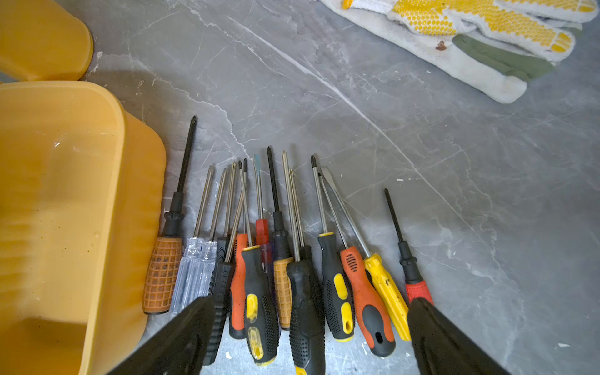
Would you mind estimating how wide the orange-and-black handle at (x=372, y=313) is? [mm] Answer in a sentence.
A gripper closing on the orange-and-black handle at (x=372, y=313) needs an opening of about 22 mm.

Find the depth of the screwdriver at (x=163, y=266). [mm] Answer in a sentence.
The screwdriver at (x=163, y=266) lies at roughly 195 mm from the camera.

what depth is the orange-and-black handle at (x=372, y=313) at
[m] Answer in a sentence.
In camera coordinates, the orange-and-black handle at (x=372, y=313) has a depth of 0.17 m.

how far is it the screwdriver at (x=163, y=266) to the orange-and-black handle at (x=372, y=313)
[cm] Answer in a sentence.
distance from the screwdriver at (x=163, y=266) to the orange-and-black handle at (x=372, y=313) is roughly 19 cm

